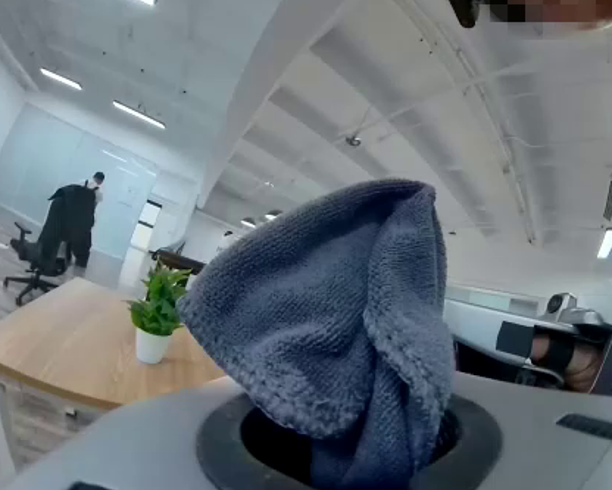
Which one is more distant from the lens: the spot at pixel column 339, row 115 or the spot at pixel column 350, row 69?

spot at pixel column 339, row 115

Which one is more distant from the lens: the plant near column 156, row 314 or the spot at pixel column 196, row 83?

spot at pixel column 196, row 83

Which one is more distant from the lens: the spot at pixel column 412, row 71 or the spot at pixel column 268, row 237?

spot at pixel column 412, row 71

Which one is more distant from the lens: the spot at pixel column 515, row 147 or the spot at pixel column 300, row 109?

spot at pixel column 300, row 109

